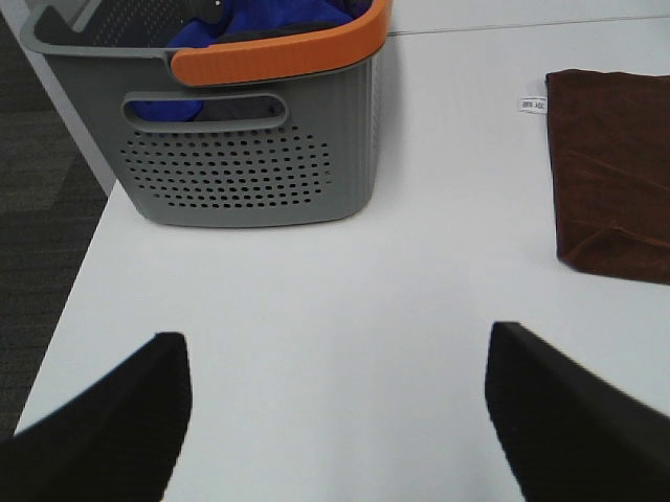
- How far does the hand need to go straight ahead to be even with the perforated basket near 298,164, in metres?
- About 0.307 metres along the axis.
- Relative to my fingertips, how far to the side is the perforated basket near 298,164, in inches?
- Best guess: 0.9 inches to the left.
